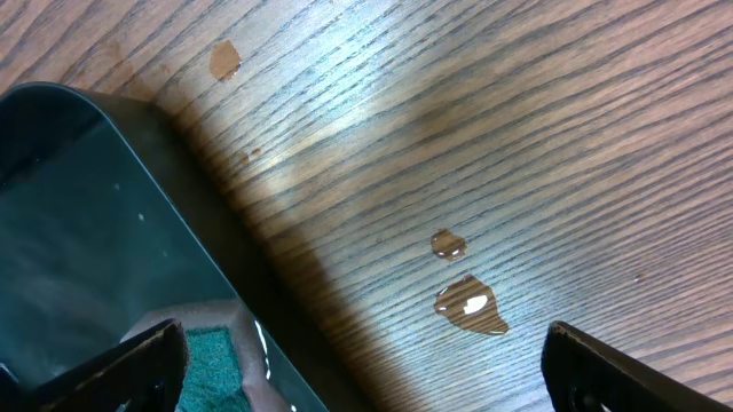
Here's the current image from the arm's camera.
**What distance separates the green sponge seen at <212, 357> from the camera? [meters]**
0.161

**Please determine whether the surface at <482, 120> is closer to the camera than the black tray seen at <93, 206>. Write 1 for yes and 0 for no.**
1

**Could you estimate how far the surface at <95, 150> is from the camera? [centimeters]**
16.3

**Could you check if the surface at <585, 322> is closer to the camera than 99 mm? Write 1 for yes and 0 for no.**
0

